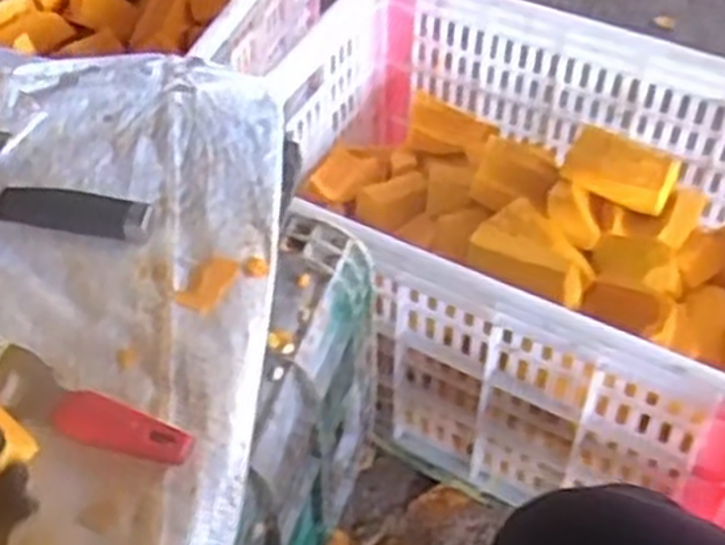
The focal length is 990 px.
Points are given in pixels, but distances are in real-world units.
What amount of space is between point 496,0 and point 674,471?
50.1 cm

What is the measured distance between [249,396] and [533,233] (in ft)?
1.411

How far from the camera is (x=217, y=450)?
59.3 centimetres

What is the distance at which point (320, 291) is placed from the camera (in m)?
0.712

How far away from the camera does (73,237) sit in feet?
2.233

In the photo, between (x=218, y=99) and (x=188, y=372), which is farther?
(x=218, y=99)

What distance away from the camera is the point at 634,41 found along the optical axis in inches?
38.73

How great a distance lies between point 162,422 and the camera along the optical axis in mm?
593

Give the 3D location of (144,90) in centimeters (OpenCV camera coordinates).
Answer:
(-17.7, -14.8, 78.6)

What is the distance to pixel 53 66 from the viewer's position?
31.81 inches

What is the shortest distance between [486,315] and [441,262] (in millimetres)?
57

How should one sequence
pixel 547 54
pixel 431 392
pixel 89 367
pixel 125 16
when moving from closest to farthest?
1. pixel 89 367
2. pixel 431 392
3. pixel 547 54
4. pixel 125 16

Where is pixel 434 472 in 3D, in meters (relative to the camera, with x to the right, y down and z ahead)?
(0.069, 0.196, 0.998)

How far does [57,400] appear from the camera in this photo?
0.597 m

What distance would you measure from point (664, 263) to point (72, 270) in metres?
0.572

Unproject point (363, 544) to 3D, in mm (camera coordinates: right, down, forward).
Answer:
(-1, 251, 941)

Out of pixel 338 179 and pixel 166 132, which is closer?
pixel 166 132

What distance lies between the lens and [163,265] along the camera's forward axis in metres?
0.672

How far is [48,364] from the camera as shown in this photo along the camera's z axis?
61.6 centimetres

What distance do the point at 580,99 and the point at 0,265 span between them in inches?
25.52

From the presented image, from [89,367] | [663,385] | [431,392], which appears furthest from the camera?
[431,392]

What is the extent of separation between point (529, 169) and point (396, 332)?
0.263 meters

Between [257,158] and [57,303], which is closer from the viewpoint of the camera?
[57,303]
